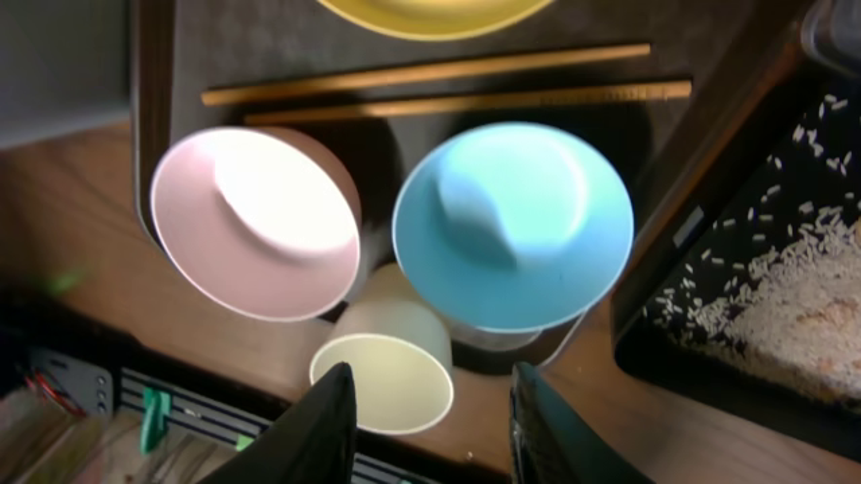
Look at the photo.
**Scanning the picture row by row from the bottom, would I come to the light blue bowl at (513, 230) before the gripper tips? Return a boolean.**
False.

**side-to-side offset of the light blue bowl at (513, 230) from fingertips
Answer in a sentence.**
Lining my fingers up with the light blue bowl takes a sideways move of 5.2 centimeters right.

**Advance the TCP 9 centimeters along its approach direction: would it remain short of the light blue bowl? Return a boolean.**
True

